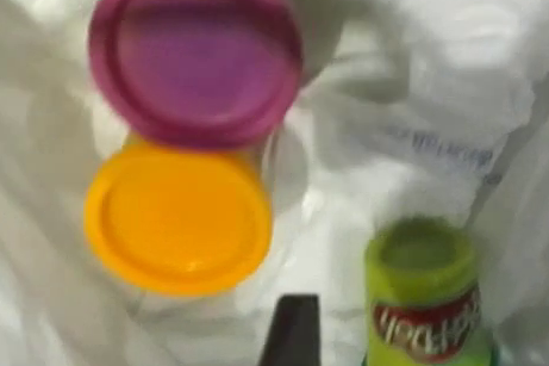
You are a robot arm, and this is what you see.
grip width for the orange-lidded cup located at 180,218 ... 2.0 inches
farthest of the purple-lidded cup located at 197,47 and the green-yellow can ... the green-yellow can
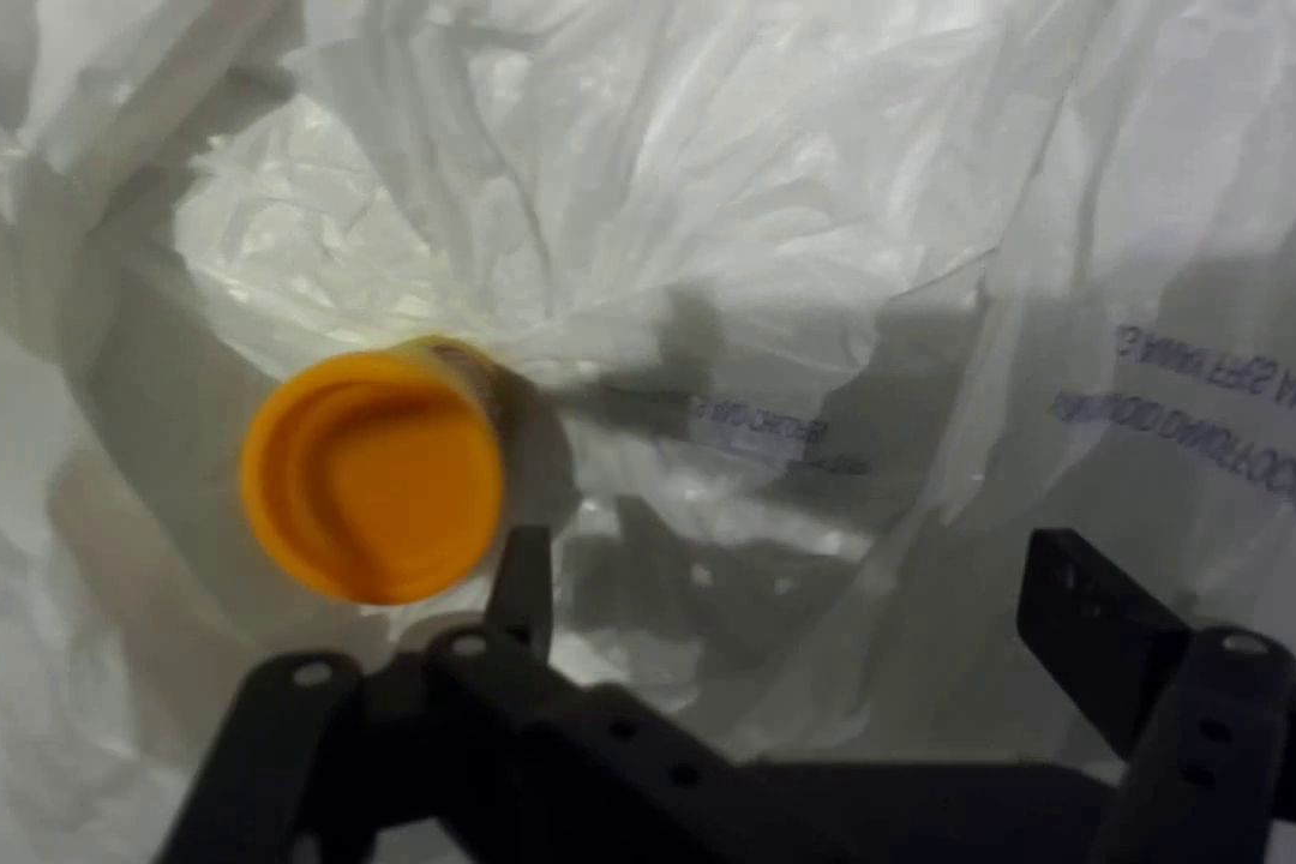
grip width for the orange-lidded Play-Doh cup ... 2.0 inches
farthest of the plastic bag and the orange-lidded Play-Doh cup ... the plastic bag
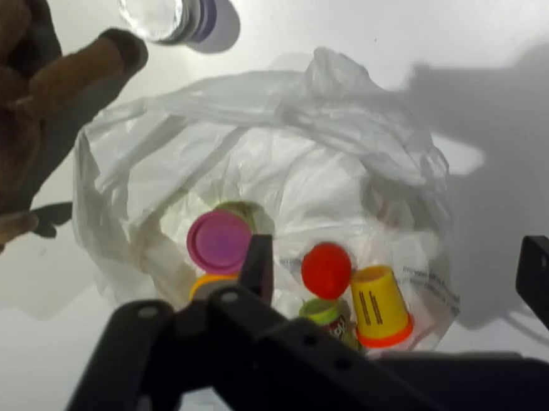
grip width for the orange lid located at 378,305 ... 1.7 inches
farthest of the blue label and the orange lid located at 378,305 ... the orange lid
